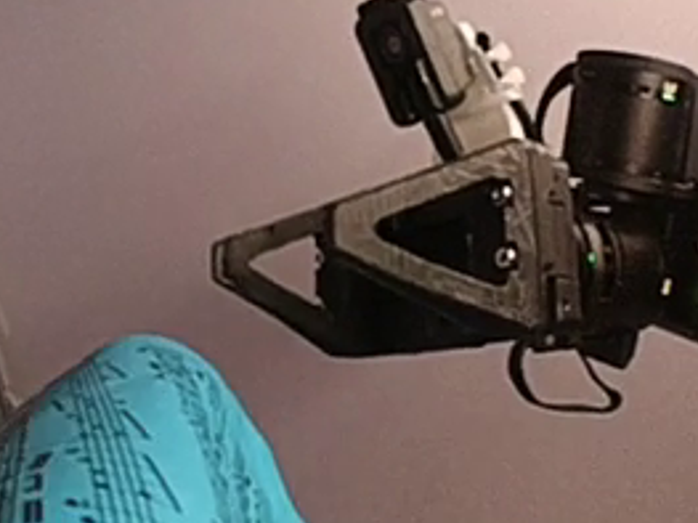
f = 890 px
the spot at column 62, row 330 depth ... 87.0 cm
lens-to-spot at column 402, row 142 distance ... 73.2 cm
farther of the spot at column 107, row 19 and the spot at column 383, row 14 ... the spot at column 107, row 19
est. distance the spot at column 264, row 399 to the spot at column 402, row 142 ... 28.1 cm
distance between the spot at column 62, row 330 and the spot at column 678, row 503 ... 62.2 cm
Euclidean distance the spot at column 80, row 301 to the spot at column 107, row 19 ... 27.9 cm
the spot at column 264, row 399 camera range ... 84.0 cm
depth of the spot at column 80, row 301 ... 85.2 cm
